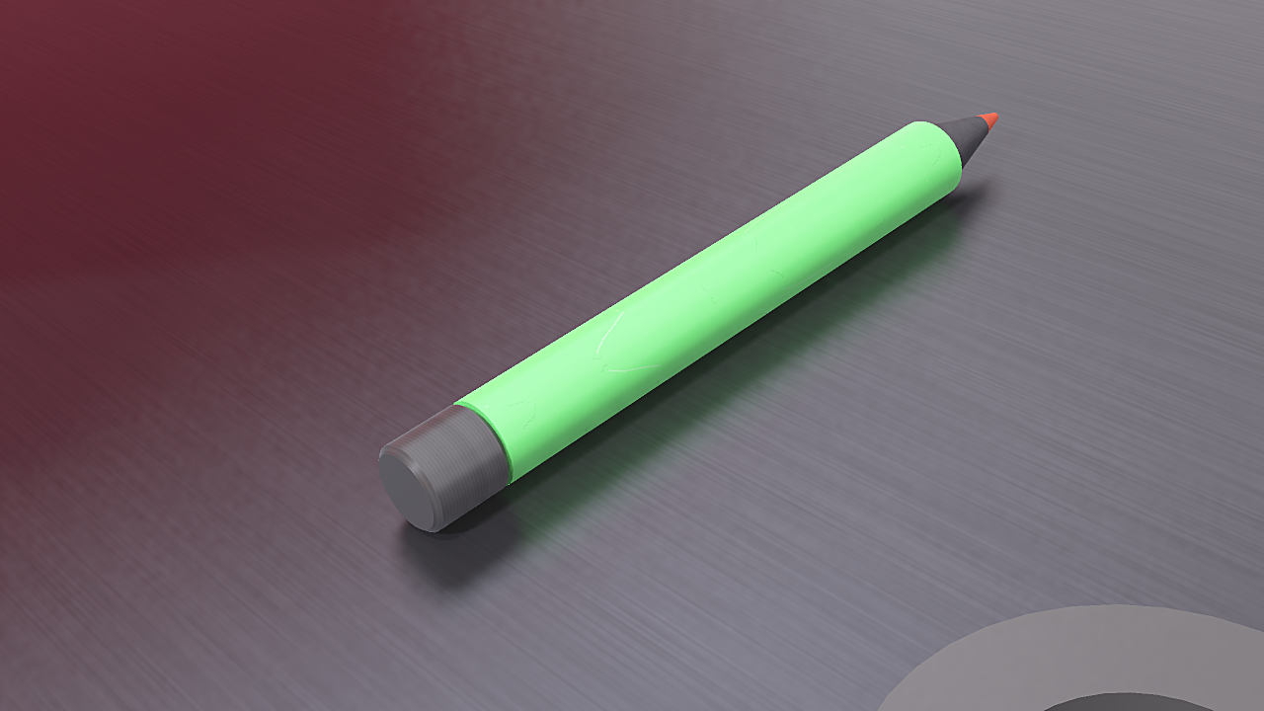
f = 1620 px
From pixel x=284, y=207 to the marker at x=669, y=324 it is 4.5 inches.
Looking at pixel x=655, y=294 and pixel x=284, y=207, what sits nearer the lens is pixel x=655, y=294.
The range from the camera to pixel x=1261, y=549 is 8.6 inches.
